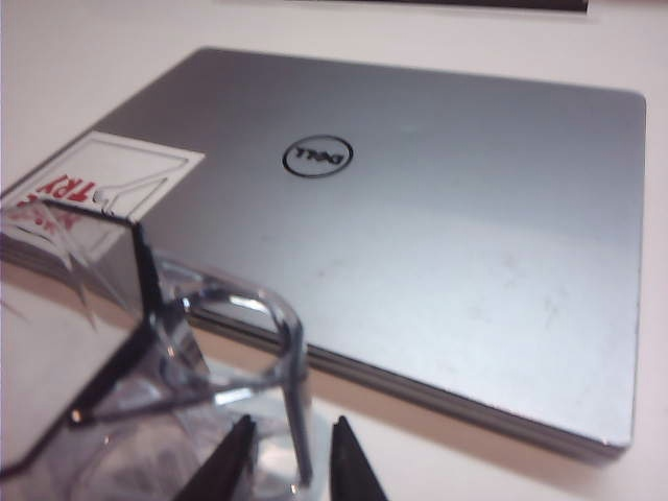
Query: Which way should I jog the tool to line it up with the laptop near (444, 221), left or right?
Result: Right
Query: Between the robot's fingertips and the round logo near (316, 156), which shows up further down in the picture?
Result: The robot's fingertips
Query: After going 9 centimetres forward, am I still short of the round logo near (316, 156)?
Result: Yes
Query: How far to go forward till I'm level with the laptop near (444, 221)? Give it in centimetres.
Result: Approximately 13.3 centimetres
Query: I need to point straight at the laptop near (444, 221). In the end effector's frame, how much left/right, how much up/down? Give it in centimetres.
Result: Right: 5.4 centimetres, then down: 2.3 centimetres
